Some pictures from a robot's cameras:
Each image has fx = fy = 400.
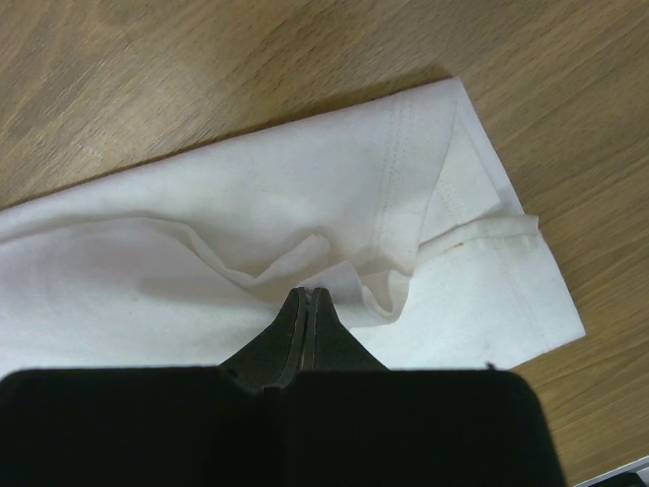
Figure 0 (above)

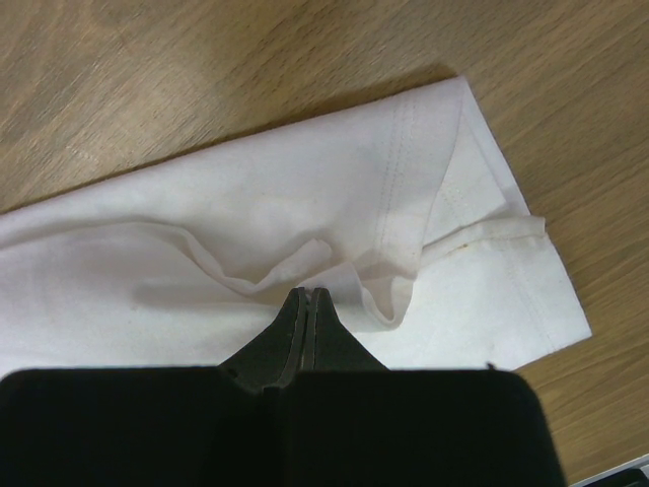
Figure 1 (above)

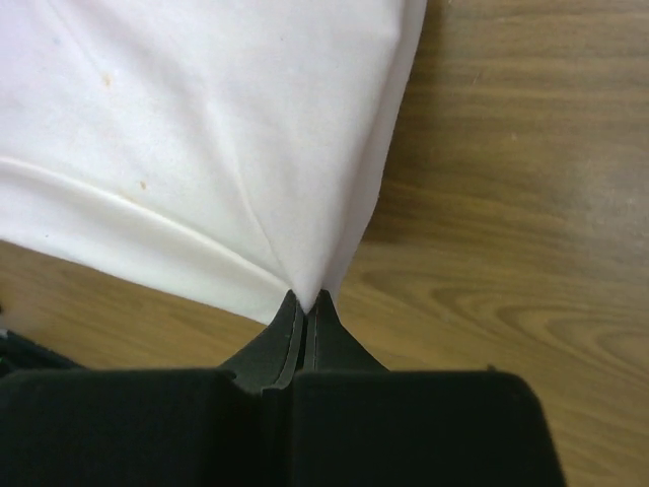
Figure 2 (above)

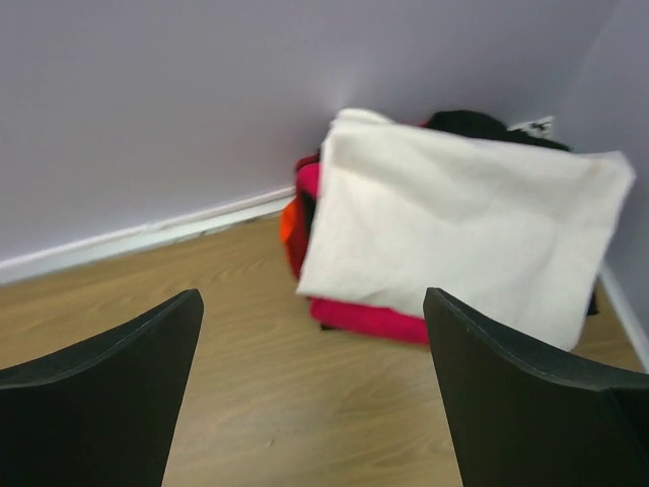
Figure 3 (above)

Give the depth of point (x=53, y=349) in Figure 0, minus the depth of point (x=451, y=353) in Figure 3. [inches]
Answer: 2.8 inches
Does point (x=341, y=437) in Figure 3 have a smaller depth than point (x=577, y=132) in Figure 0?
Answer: no
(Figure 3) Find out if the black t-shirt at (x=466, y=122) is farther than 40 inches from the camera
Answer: no
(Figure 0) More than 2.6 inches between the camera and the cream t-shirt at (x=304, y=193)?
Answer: yes
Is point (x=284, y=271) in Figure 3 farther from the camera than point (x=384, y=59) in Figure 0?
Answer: yes
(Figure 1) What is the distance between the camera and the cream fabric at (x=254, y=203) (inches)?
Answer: 6.5 inches
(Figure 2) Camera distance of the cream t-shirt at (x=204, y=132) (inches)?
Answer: 6.7 inches
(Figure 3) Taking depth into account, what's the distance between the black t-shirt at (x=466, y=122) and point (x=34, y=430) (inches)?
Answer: 17.7 inches
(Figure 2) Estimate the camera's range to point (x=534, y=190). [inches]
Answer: 6.1 inches
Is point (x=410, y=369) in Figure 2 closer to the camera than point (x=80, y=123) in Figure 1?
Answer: no
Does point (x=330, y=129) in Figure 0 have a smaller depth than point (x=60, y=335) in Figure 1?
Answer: yes
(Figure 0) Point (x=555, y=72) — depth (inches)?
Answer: 5.9 inches
